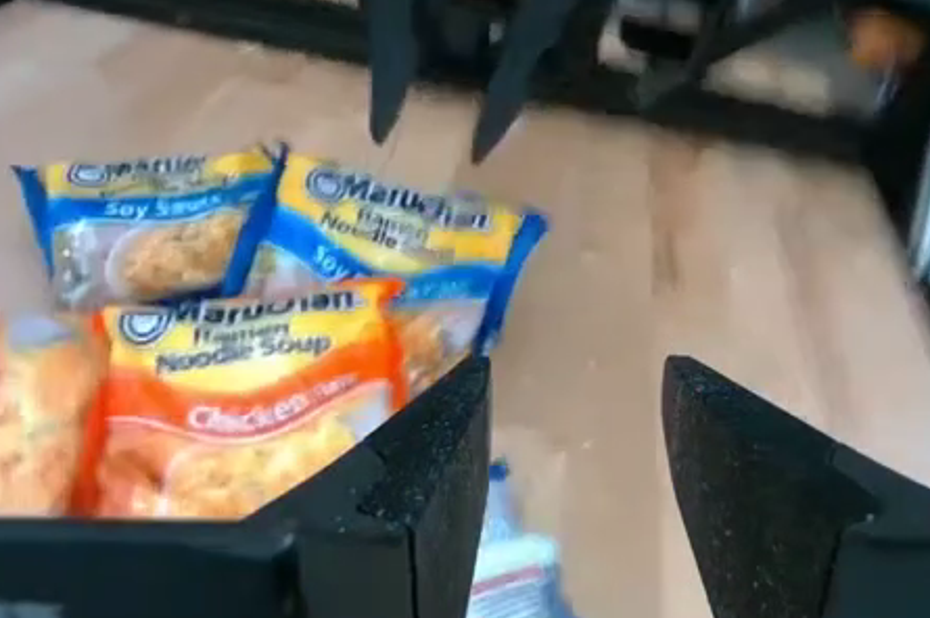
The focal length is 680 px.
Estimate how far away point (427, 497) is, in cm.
6.2
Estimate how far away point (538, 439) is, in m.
0.33
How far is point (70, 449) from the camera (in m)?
0.25
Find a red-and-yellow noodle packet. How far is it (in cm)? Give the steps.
Location: (258, 383)
Opposite edges: (108, 420), (407, 387)
Size in the image = √((407 - 108)² + (420 - 387)²) = 301 px
True size ≈ 11.7 cm
Depth = focal length · true size / size in the image = 680 · 11.7 / 301 = 26.4 cm
